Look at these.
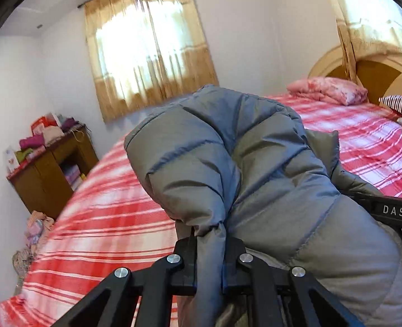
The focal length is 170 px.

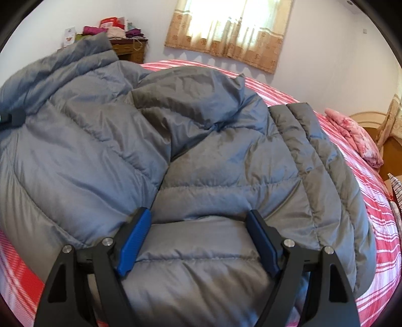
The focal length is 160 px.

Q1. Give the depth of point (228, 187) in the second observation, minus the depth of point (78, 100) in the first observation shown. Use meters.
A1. -1.70

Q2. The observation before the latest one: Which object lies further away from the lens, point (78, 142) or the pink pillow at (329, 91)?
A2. point (78, 142)

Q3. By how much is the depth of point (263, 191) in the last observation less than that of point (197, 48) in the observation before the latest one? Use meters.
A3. 1.68

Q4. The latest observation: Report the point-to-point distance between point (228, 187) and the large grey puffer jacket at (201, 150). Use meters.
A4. 0.03

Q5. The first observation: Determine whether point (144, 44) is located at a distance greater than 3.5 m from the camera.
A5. No

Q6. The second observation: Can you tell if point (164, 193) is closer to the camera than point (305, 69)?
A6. Yes

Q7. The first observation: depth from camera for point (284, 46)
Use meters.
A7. 1.72

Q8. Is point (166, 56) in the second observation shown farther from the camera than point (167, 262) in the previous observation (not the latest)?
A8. Yes

